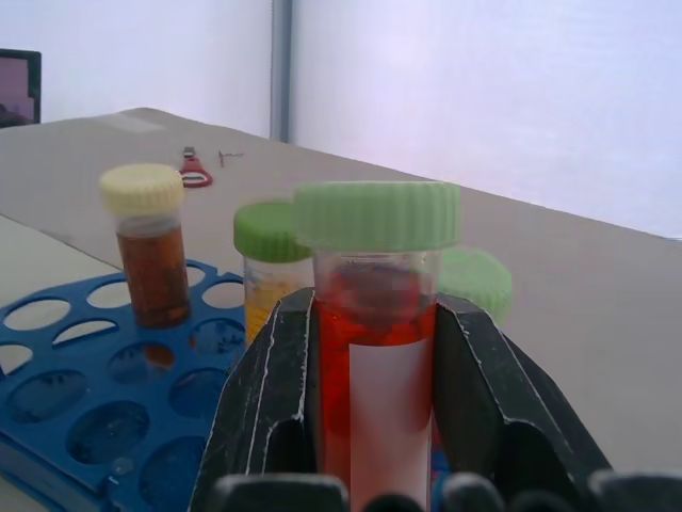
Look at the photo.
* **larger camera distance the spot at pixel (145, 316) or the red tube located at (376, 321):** the spot at pixel (145, 316)
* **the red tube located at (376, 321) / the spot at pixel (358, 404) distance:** 18 millimeters
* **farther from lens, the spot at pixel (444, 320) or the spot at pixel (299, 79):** the spot at pixel (299, 79)
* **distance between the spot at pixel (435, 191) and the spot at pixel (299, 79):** 926 millimeters
